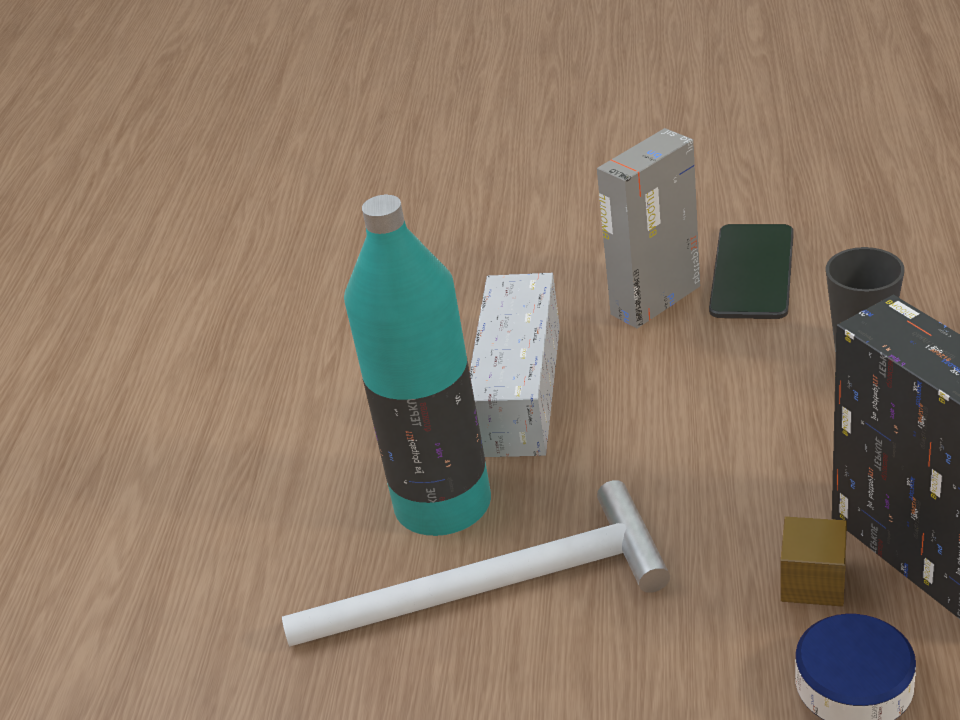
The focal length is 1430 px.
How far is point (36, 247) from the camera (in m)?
1.71
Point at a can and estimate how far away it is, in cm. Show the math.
Position in the image: (855, 669)
Edges: (795, 667), (915, 667)
Apparent span = 915 - 795 = 120 px
Actual span ~ 8.4 cm
Distance = focal length * actual span / apparent span = 1430 * 8.4 / 120 = 100.1 cm
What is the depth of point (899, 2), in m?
1.92
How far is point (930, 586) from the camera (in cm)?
110.8
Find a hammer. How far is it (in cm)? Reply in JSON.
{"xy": [497, 573], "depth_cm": 116.5}
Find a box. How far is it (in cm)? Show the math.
Position in the image: (650, 226)
Edges: (644, 140), (653, 317)
Apparent span = sqrt((653 - 644)**2 + (317 - 140)**2) = 177 px
Actual span ~ 18.1 cm
Distance = focal length * actual span / apparent span = 1430 * 18.1 / 177 = 146.2 cm
